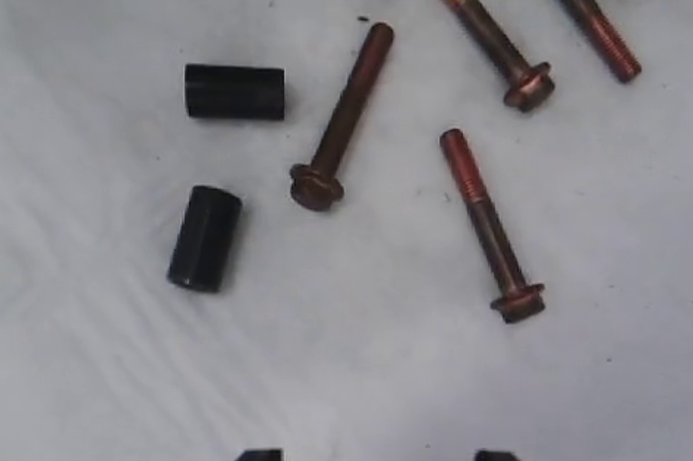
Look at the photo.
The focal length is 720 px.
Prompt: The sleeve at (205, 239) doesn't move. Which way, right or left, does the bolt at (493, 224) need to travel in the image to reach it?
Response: left

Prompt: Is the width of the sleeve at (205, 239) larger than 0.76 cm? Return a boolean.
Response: True

